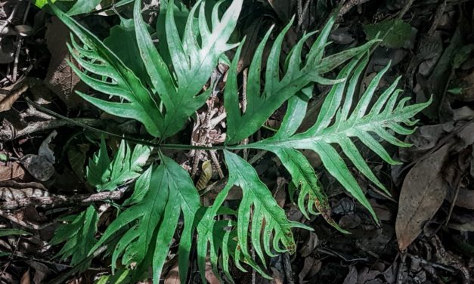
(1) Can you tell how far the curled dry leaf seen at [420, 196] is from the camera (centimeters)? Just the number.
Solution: 47.6
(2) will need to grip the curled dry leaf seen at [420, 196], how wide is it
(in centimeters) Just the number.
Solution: 3.1
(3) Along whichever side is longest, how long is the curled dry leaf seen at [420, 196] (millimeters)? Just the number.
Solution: 85
